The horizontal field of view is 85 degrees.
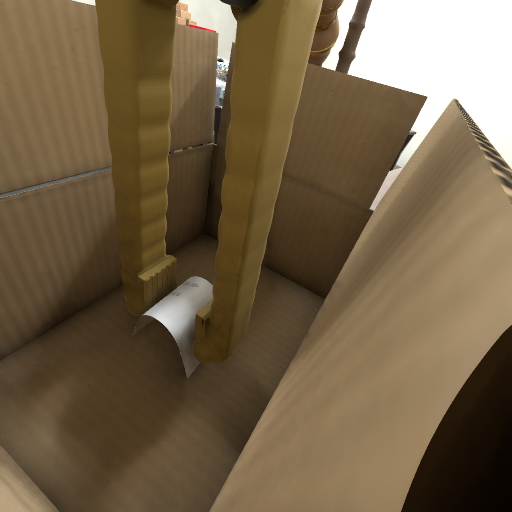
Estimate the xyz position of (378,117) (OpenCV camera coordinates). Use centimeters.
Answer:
(9.7, -10.9, 21.9)

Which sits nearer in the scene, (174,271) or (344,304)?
(344,304)

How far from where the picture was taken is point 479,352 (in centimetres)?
1.5

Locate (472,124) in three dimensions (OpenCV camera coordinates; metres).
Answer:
(0.055, -0.033, 0.070)

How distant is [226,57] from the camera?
15.040 ft

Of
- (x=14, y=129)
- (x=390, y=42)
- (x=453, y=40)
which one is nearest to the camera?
(x=14, y=129)

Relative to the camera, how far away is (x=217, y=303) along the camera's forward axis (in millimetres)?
161

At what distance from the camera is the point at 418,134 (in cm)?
342.6

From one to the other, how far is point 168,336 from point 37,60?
203 mm

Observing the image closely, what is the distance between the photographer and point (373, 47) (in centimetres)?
348.1

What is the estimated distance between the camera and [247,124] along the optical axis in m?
0.101

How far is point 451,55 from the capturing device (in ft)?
9.796

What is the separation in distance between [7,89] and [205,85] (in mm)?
158

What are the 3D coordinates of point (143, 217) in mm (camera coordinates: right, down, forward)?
(-67, -23, 166)

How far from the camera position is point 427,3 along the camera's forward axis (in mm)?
2994

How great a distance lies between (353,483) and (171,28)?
0.159 metres

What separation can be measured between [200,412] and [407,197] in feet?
0.647

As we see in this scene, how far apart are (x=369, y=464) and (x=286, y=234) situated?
292 millimetres

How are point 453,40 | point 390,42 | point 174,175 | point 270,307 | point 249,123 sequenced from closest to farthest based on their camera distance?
point 249,123 < point 174,175 < point 270,307 < point 453,40 < point 390,42

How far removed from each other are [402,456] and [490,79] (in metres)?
4.112

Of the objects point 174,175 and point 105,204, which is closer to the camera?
point 105,204

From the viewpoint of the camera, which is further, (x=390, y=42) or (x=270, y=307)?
(x=390, y=42)

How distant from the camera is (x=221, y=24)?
4.235 meters
